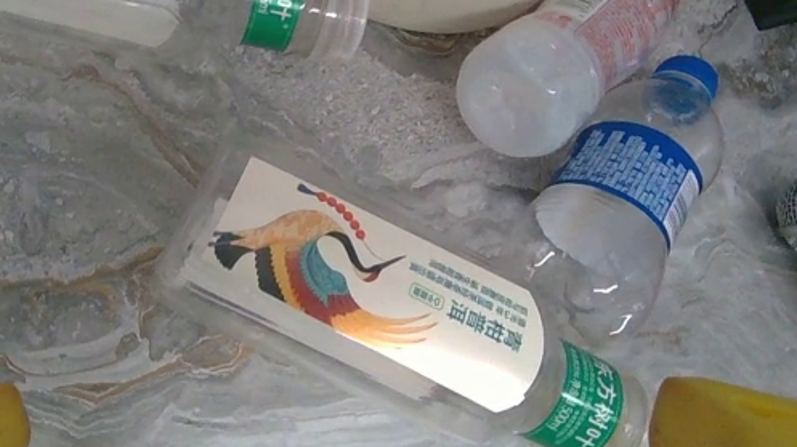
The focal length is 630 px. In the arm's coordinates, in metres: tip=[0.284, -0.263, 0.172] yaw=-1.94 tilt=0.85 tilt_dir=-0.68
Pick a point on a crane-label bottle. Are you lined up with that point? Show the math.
Crane-label bottle: at (368, 300)
Spot straight below the gripper: (197, 414)
Error right in the picture ≈ 0.041 m
Error up in the picture ≈ 0.034 m
Picture right, in the arm's axes = (cos(yaw), sin(yaw)) = (cos(-1.94), sin(-1.94)) = (-0.361, -0.933)
Picture up, in the arm's axes = (-sin(yaw), cos(yaw)) = (0.933, -0.361)
Move = error right × picture right + error up × picture up = 0.041 × (-0.361, -0.933) + 0.034 × (0.933, -0.361) = (0.017, -0.051) m
Goal = tip + move = (0.284, -0.263) + (0.017, -0.051) = (0.301, -0.314) m
Length of the move = √(0.017² + (-0.051)²) = 0.054 m
Lined up (within 0.02 m)? 0.054 ≥ 0.02, so no
